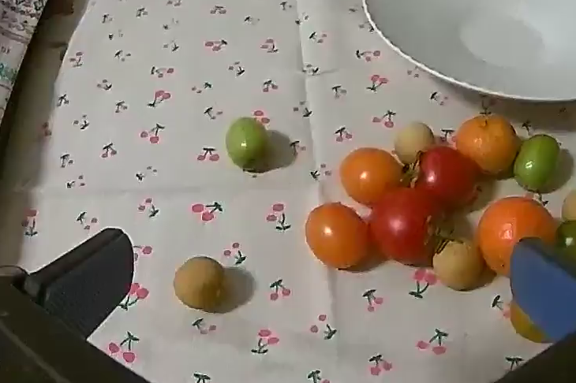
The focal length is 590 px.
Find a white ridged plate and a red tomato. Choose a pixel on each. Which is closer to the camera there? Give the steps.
White ridged plate: at (503, 14), depth ≈ 44.7 cm
Red tomato: at (402, 217), depth ≈ 28.5 cm
Depths: 28.5 < 44.7
Answer: red tomato
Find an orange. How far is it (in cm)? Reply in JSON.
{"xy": [507, 220], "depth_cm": 27.5}
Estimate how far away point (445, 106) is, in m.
0.387
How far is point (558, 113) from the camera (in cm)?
37.6
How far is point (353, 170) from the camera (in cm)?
32.0
